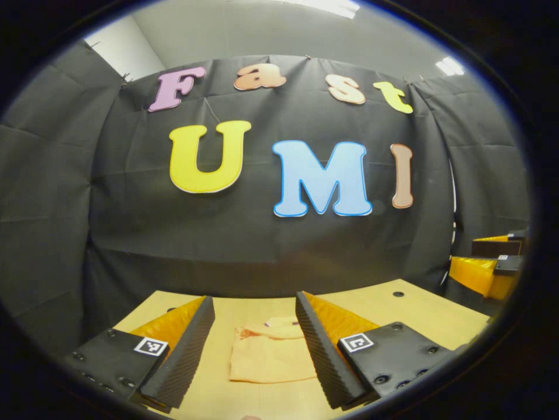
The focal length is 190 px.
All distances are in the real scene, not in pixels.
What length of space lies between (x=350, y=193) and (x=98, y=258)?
1.244 meters

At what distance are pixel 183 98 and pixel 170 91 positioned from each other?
0.477ft

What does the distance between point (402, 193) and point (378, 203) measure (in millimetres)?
174

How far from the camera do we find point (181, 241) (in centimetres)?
64.0

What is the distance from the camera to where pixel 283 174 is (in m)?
0.718

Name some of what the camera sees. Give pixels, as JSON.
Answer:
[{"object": "wooden table", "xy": [422, 312]}]

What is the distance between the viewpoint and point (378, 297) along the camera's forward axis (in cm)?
61.0

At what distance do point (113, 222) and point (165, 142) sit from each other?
1.622ft

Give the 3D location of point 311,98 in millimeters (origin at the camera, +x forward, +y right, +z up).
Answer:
(759, 182, 621)

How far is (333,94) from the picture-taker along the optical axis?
2.542 feet

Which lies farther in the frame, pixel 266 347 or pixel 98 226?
pixel 98 226

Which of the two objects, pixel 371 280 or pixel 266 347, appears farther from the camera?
pixel 371 280

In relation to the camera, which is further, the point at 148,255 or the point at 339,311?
the point at 148,255

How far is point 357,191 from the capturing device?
0.742 m

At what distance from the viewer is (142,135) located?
672 millimetres

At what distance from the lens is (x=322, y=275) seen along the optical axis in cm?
70.8

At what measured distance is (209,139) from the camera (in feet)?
2.332

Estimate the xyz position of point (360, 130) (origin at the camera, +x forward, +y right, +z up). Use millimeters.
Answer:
(780, 409, 435)
